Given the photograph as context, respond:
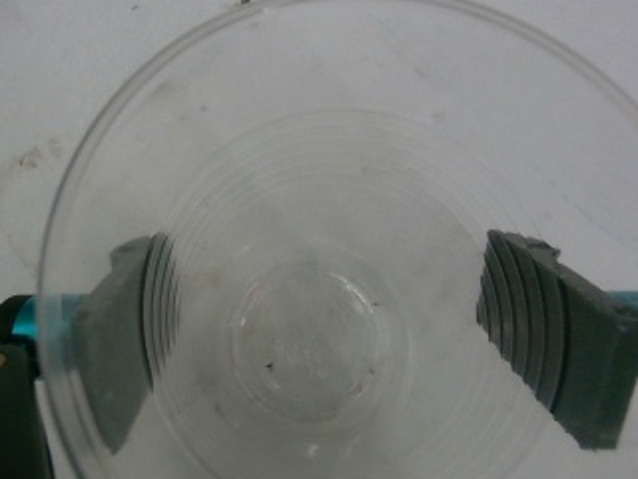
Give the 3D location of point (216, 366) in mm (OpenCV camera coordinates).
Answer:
(-31, 38, 127)

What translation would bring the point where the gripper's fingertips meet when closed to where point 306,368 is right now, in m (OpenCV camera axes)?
(-0.003, 0.032, 0.017)

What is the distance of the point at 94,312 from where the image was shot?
0.065 m

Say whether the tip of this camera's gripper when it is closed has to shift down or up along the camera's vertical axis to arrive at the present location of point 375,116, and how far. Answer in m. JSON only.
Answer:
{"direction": "up", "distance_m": 0.051}

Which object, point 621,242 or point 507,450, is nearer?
point 507,450

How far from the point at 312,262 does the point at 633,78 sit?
149 mm

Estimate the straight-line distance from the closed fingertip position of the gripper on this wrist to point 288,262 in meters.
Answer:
0.028

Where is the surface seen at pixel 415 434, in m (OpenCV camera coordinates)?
(0.028, 0.056, 0.128)

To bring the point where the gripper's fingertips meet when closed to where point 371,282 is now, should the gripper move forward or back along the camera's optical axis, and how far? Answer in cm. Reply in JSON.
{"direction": "forward", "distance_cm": 2.8}

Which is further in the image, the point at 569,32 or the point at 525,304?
the point at 569,32

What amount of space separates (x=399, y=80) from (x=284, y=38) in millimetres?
48

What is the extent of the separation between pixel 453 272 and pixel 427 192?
2.9 cm

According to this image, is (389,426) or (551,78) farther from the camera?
(551,78)

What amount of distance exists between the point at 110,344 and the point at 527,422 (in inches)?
4.76

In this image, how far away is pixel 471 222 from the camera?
15.2cm

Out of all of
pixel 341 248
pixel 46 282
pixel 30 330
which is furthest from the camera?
pixel 341 248

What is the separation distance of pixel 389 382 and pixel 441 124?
0.093 metres

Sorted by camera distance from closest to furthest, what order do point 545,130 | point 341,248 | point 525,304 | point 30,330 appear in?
point 30,330
point 525,304
point 341,248
point 545,130

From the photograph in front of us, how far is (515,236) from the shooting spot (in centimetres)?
9.9

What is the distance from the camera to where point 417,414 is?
130mm

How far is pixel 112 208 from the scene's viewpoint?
0.452 feet

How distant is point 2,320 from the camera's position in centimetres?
6.9

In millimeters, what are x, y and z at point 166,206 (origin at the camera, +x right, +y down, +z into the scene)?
(-51, -11, 140)

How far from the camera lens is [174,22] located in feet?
0.538

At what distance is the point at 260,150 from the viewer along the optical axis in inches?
5.94

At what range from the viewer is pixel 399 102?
16.4 cm
